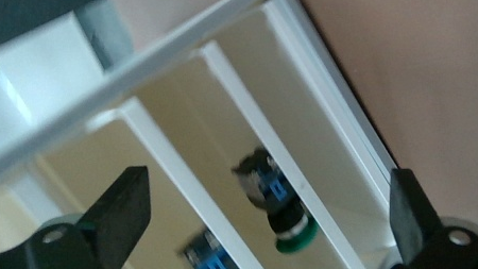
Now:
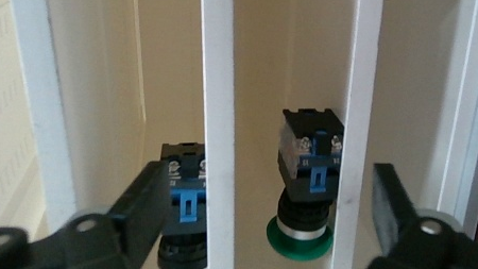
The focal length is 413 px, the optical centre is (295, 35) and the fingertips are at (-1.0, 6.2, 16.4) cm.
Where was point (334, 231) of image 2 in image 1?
[310, 211]
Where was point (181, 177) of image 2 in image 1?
[200, 255]
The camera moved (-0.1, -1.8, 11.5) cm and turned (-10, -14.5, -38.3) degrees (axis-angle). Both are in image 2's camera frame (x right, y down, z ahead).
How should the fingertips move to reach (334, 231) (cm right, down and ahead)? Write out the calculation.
In image 1: (310, 211)
Lens distortion: small
Without the rotation = (310, 211) rotated by (10, 14.5, 38.3) degrees = (320, 142)
Shift in y = 142 - 231 = -89 px
Pixels from centre = 142 - 35 = 107 px
Depth = (focal length * move down - pixels from centre * move ahead) / shift = (413 * (-1.8) - 107 * 11.5) / (-89) = (-743.4 - 1230.5) / (-89) = -1973.9 / (-89) = 22.2 cm
Right of the camera = (x - centre x) * depth / focal length = (334 - 295) * 22.2 / 413 = 2.1 cm
Down from the camera = (y - centre y) * depth / focal length = (231 - 35) * 22.2 / 413 = 10.5 cm
Offset = (right, down, depth) - fingertips = (2.1, 10.5, 22.2) - (-1.0, 6.2, 16.4) = (3.1, 4.3, 5.8) cm
Would the fingertips close on that exact spot? no
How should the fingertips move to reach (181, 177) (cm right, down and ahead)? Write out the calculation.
In image 1: (200, 255)
Lens distortion: small
Without the rotation = (200, 255) rotated by (10, 14.5, 38.3) degrees = (221, 104)
Shift in y = 104 - 177 = -73 px
Pixels from centre = 104 - 35 = 69 px
Depth = (focal length * move down - pixels from centre * move ahead) / shift = (413 * (-1.8) - 69 * 11.5) / (-73) = (-743.4 - 793.5) / (-73) = -1536.9 / (-73) = 21.1 cm
Right of the camera = (x - centre x) * depth / focal length = (181 - 295) * 21.1 / 413 = -5.8 cm
Down from the camera = (y - centre y) * depth / focal length = (177 - 35) * 21.1 / 413 = 7.3 cm
Offset = (right, down, depth) - fingertips = (-5.8, 7.3, 21.1) - (-1.0, 6.2, 16.4) = (-4.8, 1.1, 4.7) cm
Would the fingertips close on that exact spot? no
